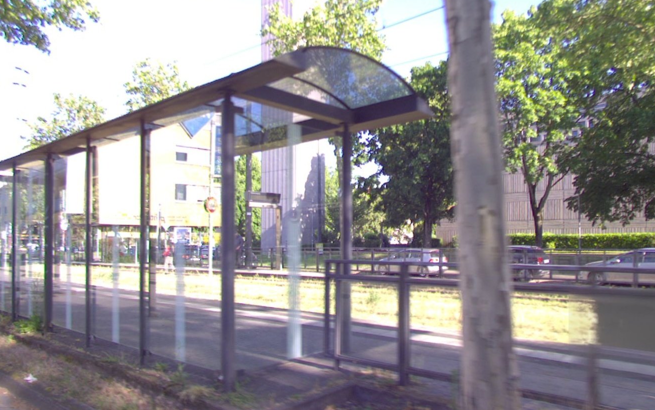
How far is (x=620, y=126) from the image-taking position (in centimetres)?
3578

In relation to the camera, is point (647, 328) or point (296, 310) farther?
point (296, 310)

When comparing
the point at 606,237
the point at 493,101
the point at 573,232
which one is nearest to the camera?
the point at 493,101

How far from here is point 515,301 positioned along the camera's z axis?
11172 millimetres

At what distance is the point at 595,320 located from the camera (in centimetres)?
788

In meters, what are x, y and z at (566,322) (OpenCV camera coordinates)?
(3.92, 1.86, 7.88)

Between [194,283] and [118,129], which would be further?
[118,129]

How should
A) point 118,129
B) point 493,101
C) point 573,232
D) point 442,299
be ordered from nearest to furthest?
point 493,101 → point 442,299 → point 118,129 → point 573,232

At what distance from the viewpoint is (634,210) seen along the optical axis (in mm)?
37088

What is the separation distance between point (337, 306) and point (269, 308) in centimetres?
149

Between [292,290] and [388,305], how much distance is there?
5134 mm

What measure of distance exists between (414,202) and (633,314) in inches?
1260

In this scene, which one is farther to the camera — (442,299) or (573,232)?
(573,232)

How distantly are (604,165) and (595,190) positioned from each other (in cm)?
312

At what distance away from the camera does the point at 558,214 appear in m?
47.5

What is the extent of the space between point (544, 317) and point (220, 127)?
674cm

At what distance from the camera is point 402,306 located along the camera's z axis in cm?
1046

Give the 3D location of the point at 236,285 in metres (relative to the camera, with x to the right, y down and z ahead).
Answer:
(-3.04, 2.64, 16.80)

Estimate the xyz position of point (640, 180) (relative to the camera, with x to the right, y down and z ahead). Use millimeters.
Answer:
(19832, -1501, 30563)

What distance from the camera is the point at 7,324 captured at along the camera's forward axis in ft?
24.6

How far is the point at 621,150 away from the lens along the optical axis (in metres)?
32.3

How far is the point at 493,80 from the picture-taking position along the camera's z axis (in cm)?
257

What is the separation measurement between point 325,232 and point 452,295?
38.4 meters
